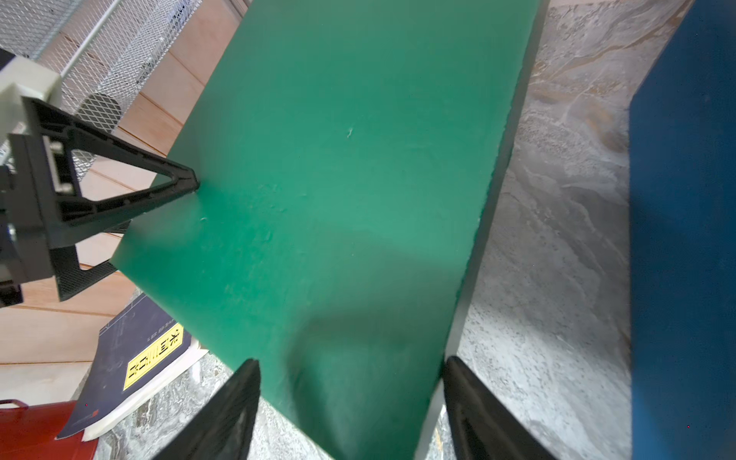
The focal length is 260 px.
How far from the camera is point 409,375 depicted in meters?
0.091

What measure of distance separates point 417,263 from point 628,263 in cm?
16.4

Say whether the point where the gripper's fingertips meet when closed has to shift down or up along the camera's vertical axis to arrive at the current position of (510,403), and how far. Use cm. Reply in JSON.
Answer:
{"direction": "down", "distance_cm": 5.5}

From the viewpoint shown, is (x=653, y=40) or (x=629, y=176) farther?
(x=653, y=40)

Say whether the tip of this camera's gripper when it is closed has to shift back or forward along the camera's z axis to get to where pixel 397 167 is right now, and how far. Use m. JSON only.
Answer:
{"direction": "forward", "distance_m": 0.024}

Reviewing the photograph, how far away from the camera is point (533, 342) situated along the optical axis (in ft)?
0.562

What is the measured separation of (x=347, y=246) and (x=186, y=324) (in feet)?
0.338

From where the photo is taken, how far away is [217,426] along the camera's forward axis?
0.066 meters

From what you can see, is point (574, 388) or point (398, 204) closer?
point (398, 204)

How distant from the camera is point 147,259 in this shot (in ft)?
0.581

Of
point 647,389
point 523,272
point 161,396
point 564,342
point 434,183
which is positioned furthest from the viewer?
point 161,396

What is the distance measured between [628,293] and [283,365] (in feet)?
0.685

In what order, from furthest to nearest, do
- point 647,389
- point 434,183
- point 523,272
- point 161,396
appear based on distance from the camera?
1. point 161,396
2. point 523,272
3. point 647,389
4. point 434,183

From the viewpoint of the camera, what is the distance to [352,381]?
0.098 metres

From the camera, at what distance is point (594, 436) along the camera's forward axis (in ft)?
0.479

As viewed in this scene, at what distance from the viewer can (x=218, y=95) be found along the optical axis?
0.695 feet

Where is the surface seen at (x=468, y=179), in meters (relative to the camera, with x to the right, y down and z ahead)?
(0.047, -0.018, 0.105)

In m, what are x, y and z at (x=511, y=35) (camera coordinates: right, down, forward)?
(0.072, -0.082, 0.118)

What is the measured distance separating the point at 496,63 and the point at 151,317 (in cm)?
42.3

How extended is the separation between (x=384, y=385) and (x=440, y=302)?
35 mm

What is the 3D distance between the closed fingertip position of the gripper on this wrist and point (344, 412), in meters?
0.015

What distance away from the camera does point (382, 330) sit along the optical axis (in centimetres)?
10.0

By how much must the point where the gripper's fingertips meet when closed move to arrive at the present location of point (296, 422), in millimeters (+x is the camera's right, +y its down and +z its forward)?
(-23, 21, 6)

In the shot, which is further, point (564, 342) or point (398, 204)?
point (564, 342)

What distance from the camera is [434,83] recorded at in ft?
0.415

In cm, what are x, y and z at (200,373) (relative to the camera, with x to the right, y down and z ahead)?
(-16.8, 14.9, 28.0)

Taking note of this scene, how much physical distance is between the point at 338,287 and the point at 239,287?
59 millimetres
